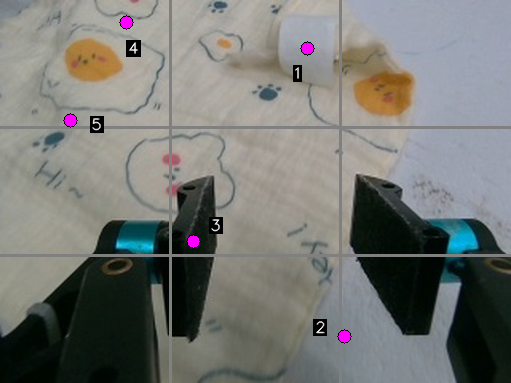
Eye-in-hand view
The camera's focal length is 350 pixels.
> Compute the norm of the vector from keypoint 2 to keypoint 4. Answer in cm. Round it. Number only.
25
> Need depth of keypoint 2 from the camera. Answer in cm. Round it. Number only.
13
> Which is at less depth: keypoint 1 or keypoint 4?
keypoint 1
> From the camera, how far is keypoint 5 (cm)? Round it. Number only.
19
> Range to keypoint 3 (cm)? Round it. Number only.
8
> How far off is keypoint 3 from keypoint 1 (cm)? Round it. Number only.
16
